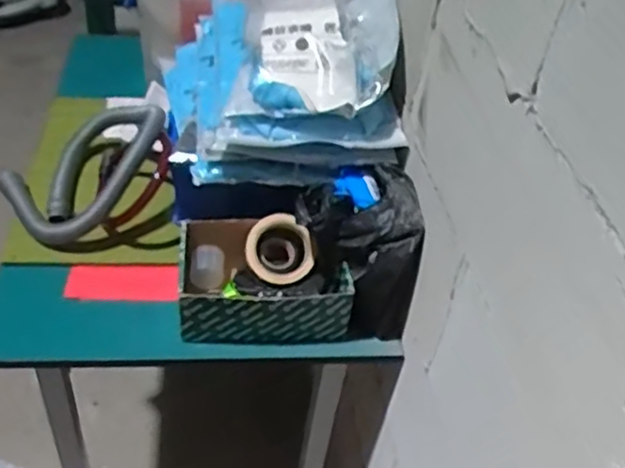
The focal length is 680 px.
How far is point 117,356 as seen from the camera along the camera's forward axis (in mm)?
987

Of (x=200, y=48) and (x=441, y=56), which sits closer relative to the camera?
(x=441, y=56)

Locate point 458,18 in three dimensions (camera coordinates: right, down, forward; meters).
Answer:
(0.180, -0.266, 0.857)

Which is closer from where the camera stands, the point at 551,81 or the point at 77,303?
the point at 551,81

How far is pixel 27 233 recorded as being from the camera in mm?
1135

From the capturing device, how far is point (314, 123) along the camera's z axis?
1029 millimetres

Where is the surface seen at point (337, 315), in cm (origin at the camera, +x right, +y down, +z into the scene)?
(3.6, 11.8, 98.7)

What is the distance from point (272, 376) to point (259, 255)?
793 millimetres

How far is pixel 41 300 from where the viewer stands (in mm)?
1057

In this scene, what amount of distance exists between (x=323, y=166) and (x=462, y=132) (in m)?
0.28

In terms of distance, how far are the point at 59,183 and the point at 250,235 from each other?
1.940 ft

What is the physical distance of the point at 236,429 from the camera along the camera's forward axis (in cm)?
186.7

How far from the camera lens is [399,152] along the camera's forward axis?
1.05 meters

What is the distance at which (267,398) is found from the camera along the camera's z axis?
1817 mm

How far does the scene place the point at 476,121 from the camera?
2.582 ft

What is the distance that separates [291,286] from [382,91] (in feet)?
1.05

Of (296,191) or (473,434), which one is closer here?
(473,434)

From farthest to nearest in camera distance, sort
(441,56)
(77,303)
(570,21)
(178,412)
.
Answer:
(178,412)
(77,303)
(441,56)
(570,21)

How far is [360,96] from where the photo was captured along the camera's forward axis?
101.5 cm

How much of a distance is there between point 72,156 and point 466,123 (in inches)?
35.62

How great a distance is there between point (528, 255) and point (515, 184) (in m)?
0.08

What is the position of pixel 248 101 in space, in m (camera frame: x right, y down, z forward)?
(-0.099, -0.202, 1.046)

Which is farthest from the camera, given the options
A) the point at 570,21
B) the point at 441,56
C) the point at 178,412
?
the point at 178,412
